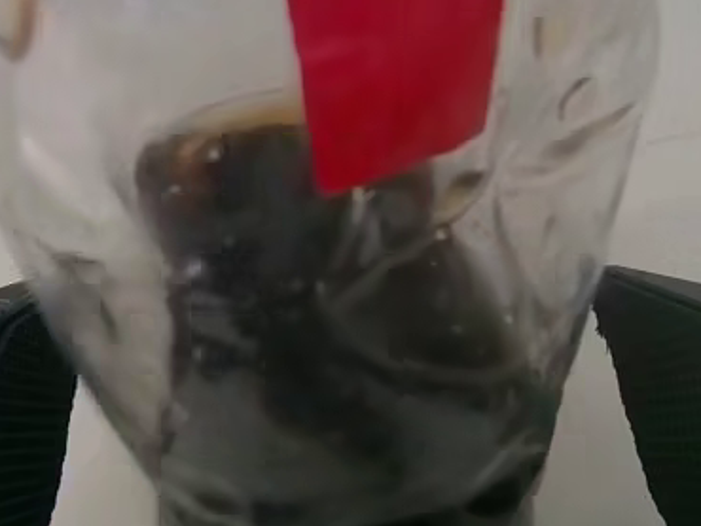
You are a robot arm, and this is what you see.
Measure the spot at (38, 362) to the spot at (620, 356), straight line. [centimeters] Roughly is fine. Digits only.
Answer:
7
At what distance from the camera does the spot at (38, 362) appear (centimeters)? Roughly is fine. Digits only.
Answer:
8
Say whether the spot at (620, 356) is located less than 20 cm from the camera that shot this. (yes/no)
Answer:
Yes
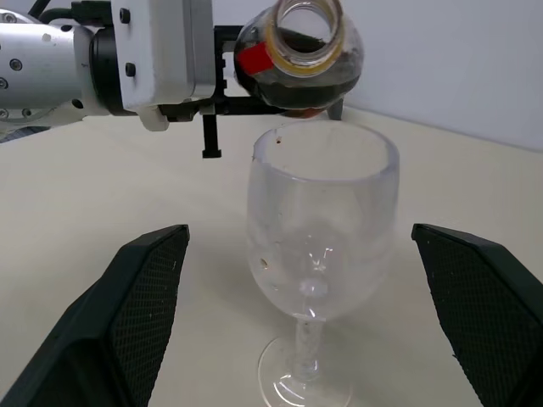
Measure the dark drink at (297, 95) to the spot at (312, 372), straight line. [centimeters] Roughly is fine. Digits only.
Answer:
19
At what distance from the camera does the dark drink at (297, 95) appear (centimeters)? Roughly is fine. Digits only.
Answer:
16
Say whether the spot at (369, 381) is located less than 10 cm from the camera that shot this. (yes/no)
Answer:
No
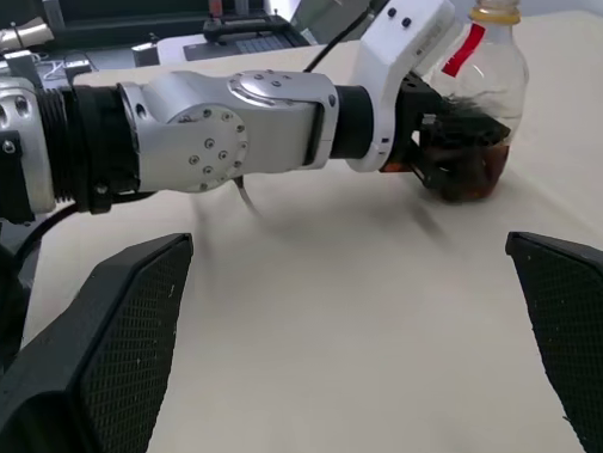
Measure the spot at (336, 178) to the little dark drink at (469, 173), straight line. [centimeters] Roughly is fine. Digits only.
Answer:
10
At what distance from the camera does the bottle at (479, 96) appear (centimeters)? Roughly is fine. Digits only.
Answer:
31
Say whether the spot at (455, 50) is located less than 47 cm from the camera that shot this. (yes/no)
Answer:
Yes
